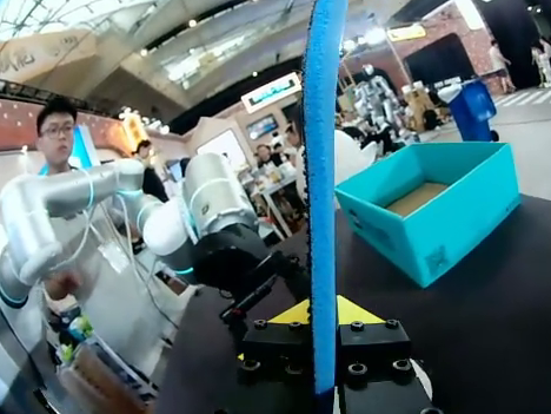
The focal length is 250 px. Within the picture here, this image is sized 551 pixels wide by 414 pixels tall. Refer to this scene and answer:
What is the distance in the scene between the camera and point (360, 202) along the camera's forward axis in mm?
460

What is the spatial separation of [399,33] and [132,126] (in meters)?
6.39

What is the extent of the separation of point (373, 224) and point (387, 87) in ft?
13.40

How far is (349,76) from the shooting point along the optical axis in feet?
18.19

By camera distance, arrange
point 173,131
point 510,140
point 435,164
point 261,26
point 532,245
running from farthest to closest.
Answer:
point 173,131 → point 261,26 → point 510,140 → point 435,164 → point 532,245

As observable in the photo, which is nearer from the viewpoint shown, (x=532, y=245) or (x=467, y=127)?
(x=532, y=245)

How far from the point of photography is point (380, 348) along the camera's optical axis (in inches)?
2.60

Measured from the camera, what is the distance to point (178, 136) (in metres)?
6.75

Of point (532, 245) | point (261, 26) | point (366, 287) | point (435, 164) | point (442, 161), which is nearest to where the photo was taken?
point (532, 245)

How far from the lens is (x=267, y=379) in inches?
2.54

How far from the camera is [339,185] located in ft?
2.17

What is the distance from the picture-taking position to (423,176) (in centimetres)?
66.5

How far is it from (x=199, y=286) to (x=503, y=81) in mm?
6926

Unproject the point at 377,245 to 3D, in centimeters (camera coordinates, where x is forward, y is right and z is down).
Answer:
(50.2, 21.9, 8.6)

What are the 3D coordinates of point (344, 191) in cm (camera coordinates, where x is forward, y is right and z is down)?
(66.6, 18.9, -4.3)

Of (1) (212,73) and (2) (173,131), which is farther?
(2) (173,131)

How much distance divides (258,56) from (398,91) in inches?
151.90

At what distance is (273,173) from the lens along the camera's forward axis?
2.69m

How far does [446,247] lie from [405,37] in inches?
250.81

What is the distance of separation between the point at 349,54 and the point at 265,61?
91.57 inches

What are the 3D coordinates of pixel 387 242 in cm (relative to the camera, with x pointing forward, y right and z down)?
(41.7, 20.3, 6.6)

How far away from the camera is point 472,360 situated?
0.18 metres

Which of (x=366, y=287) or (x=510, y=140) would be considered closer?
(x=366, y=287)
